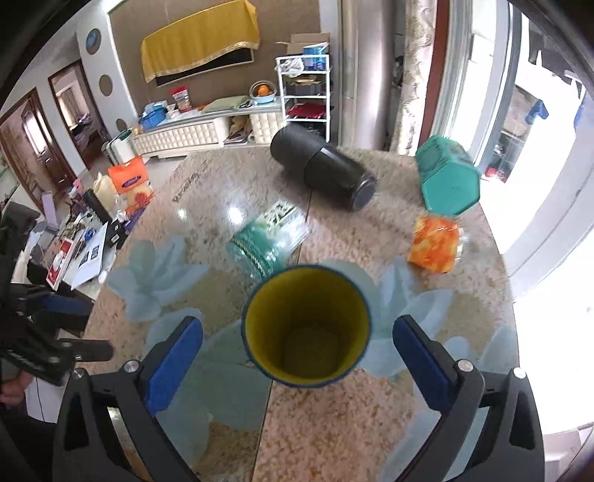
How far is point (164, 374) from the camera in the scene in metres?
0.07

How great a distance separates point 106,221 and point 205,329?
3.400 feet

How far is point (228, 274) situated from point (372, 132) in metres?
1.53

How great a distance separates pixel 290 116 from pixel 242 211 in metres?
1.44

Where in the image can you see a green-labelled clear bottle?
(268, 237)

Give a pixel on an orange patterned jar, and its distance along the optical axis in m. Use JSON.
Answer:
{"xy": [434, 243], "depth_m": 0.223}

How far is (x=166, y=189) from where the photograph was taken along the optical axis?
1.350ft

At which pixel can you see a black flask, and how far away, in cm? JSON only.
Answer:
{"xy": [323, 172], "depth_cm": 30.0}

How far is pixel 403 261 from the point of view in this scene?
0.28m

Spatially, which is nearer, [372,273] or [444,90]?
[372,273]

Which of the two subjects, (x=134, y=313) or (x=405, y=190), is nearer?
(x=134, y=313)

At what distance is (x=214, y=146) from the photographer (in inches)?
71.85

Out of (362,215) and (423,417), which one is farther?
(362,215)

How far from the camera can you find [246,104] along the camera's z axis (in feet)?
5.09

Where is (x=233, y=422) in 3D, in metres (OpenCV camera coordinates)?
(-0.068, 0.176, 0.180)

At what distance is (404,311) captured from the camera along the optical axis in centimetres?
23.8

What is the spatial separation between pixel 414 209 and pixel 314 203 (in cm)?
16.2

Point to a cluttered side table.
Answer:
(85, 237)

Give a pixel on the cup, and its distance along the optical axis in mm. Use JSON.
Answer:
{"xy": [307, 326], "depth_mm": 235}

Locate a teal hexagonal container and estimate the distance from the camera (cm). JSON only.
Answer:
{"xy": [447, 182], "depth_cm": 26.9}

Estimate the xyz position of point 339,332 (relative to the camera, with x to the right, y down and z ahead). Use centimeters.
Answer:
(4.0, 7.9, 21.0)

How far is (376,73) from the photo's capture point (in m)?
1.03

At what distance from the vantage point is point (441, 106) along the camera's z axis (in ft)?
3.33
